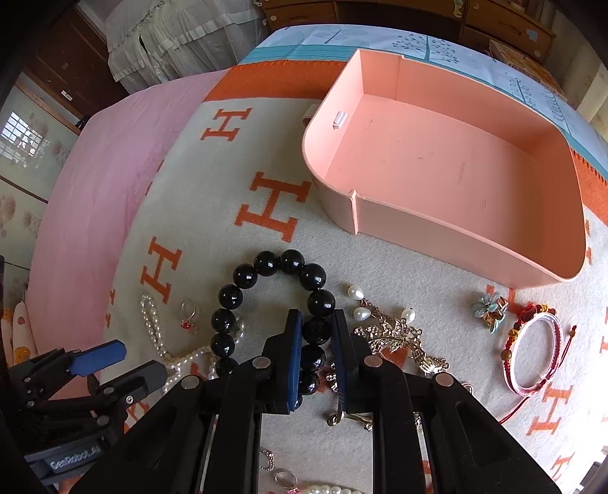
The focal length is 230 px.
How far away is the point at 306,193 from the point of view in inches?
6.01

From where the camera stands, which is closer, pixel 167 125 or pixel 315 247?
pixel 315 247

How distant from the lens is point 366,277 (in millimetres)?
133

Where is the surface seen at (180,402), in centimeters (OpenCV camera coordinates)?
(-4.2, 4.4, 5.4)

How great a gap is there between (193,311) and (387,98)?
9.09 inches

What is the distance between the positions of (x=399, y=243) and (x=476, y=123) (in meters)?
0.133

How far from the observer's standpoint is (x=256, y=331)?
139mm

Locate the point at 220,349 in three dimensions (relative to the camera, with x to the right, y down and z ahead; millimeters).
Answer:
(-57, 53, 126)

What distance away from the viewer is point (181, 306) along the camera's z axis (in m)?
0.155

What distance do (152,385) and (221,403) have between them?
92 millimetres

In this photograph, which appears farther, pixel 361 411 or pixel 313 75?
pixel 313 75

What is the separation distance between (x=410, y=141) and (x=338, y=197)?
0.095 m

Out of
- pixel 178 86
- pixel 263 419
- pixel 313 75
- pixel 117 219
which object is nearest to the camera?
pixel 263 419

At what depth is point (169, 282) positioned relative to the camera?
16.2 centimetres

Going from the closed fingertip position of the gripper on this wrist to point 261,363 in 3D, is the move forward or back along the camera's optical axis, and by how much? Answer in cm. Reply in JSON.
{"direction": "back", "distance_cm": 5.2}

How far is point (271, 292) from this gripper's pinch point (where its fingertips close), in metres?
0.036

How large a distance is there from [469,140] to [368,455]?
238 millimetres

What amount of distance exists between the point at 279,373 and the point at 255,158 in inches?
6.23

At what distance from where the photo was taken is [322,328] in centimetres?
12.1

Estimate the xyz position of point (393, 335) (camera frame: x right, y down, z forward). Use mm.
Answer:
(45, 42, 123)

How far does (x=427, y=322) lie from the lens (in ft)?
0.395

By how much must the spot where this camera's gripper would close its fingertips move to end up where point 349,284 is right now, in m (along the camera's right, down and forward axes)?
(0.019, -0.023, 0.005)

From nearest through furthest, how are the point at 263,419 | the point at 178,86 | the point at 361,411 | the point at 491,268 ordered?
the point at 361,411, the point at 491,268, the point at 263,419, the point at 178,86

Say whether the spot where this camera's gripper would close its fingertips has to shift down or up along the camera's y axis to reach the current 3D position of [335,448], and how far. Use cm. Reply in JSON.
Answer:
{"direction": "down", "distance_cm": 8.3}

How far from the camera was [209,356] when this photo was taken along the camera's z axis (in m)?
0.142

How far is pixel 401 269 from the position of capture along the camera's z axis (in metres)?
0.130

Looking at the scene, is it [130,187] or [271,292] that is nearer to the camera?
[271,292]
